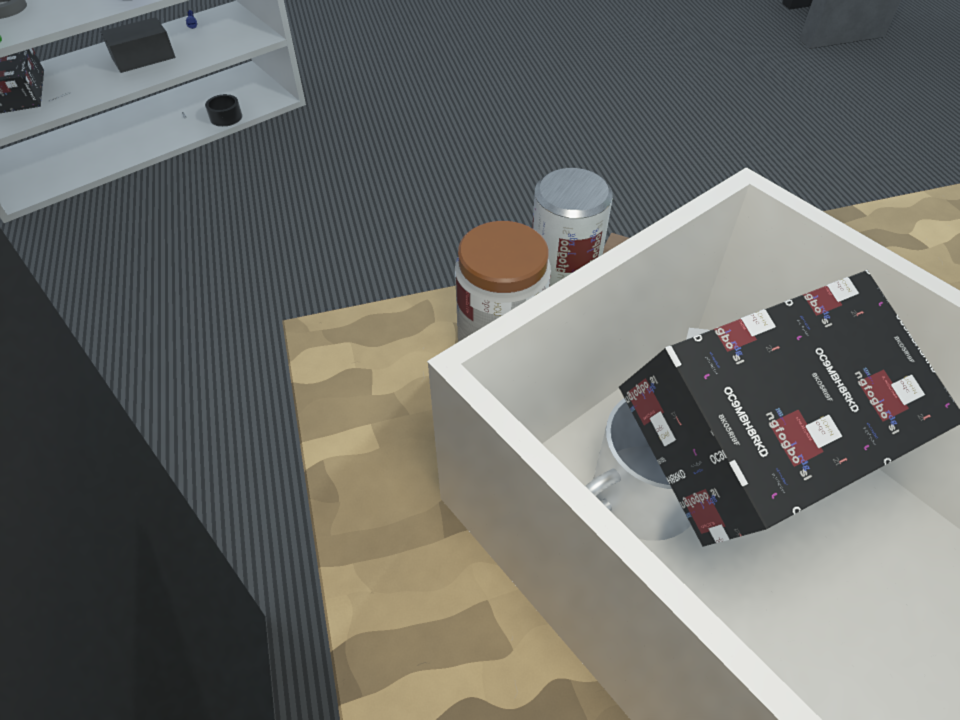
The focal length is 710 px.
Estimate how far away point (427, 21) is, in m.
2.50
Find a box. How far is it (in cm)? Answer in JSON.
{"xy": [787, 406], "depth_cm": 39.1}
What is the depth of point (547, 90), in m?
2.21
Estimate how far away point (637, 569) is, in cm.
33.8
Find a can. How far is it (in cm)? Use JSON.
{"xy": [572, 218], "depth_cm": 58.2}
